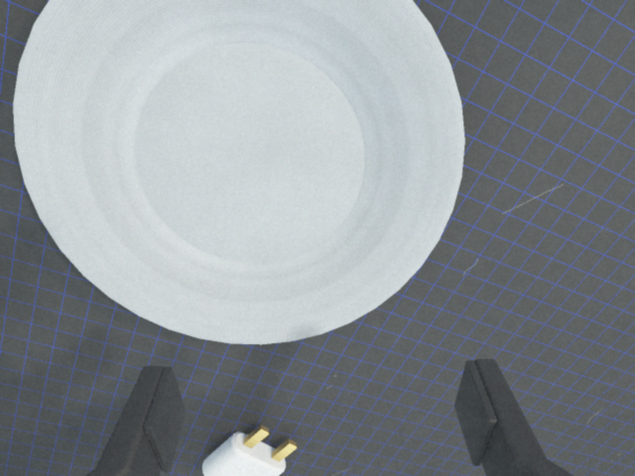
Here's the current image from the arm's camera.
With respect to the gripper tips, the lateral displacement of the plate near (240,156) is 3cm left.
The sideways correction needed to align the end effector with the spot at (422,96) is 4cm right.
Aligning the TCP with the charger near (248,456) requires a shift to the left.
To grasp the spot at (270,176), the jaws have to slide left.
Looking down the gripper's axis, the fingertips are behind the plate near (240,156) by 9cm.
